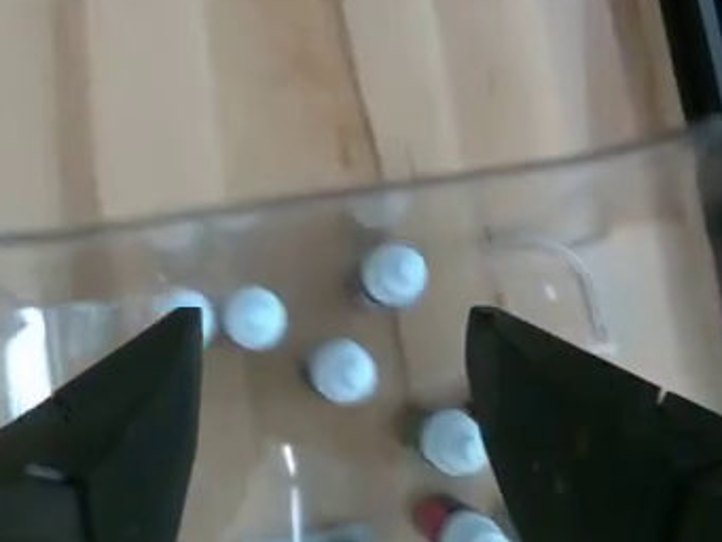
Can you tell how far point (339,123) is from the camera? 253 mm
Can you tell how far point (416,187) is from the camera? 257 mm
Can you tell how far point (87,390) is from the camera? 75 mm
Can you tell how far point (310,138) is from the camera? 250 mm
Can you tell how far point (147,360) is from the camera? 83 mm
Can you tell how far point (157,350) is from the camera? 87 mm
